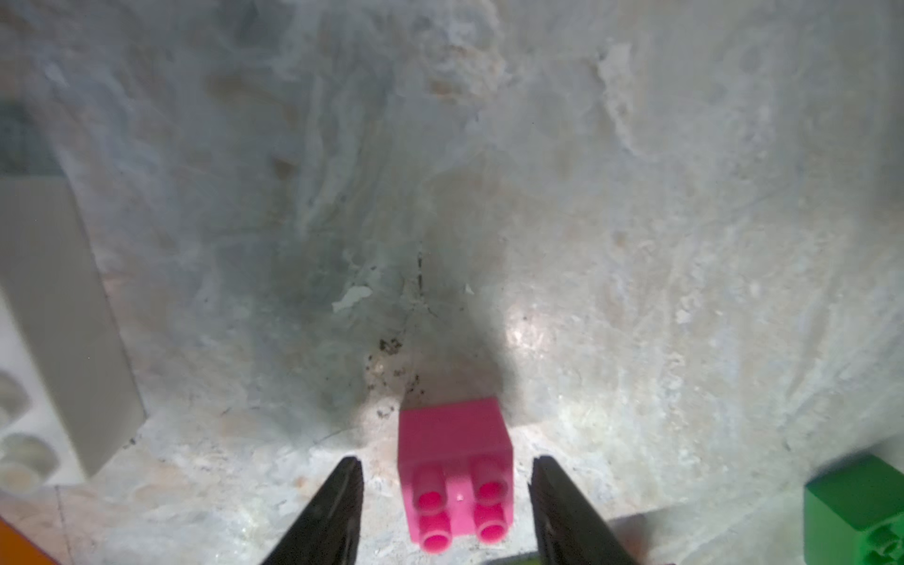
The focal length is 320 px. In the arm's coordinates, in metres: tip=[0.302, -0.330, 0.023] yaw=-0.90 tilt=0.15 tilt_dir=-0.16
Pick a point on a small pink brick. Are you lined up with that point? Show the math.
Small pink brick: pixel (455, 470)
Going straight down, the gripper lands at: (447, 469)
Gap right in the picture ≈ 0.002 m
Gap up in the picture ≈ 0.002 m
Picture right, in the arm's axes = (cos(yaw), sin(yaw)) = (cos(-0.90), sin(-0.90)) = (0.622, -0.783)
Picture up, in the arm's axes = (-sin(yaw), cos(yaw)) = (0.783, 0.622)
Move = gap right × picture right + gap up × picture up = 0.002 × (0.622, -0.783) + 0.002 × (0.783, 0.622) = (0.003, 0.000) m
Goal = tip + move = (0.302, -0.330) + (0.003, 0.000) = (0.305, -0.330) m
Length of the move = √(0.003² + 0.000²) = 0.003 m
Lined up (within 0.02 m)? 0.003 < 0.02, so yes
